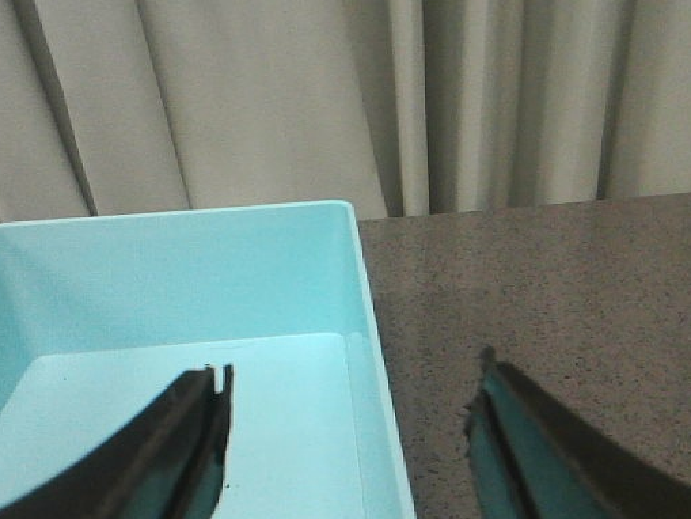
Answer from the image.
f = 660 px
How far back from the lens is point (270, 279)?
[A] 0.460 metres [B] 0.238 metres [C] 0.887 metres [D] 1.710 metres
[A]
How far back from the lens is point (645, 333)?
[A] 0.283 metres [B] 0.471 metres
[B]
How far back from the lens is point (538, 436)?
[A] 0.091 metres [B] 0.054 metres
[A]
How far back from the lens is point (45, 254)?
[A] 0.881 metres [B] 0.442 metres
[B]
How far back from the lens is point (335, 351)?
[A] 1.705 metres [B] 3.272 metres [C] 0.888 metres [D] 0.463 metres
[D]
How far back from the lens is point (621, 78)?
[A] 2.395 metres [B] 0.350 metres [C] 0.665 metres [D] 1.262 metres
[C]
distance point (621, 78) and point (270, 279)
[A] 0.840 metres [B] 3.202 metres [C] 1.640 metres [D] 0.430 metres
[D]
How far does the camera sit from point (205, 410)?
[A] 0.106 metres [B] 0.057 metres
[A]
